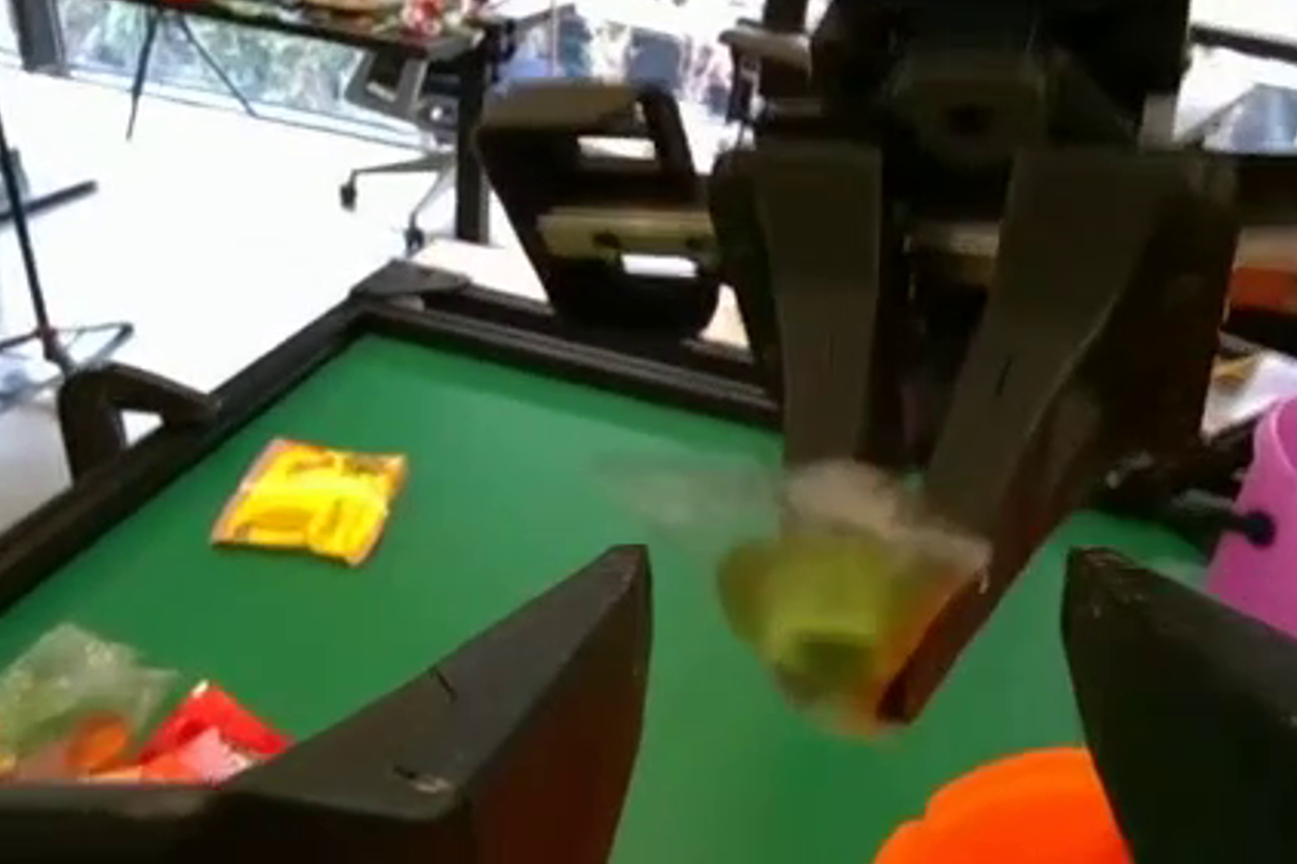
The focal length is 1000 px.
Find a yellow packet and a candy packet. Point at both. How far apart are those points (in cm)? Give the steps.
Yellow packet: at (315, 496), depth ~ 48.2 cm
Candy packet: at (840, 564), depth ~ 11.6 cm
Offset across the image ~ 21.8 cm
Depth offset = 48.2 - 11.6 = 36.6 cm
Total distance = sqrt(offset across the image**2 + depth offset**2) = sqrt(21.8**2 + 36.6**2) = 42.6 cm
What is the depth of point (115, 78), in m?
3.39
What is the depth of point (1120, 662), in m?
0.09
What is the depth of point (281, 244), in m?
2.73
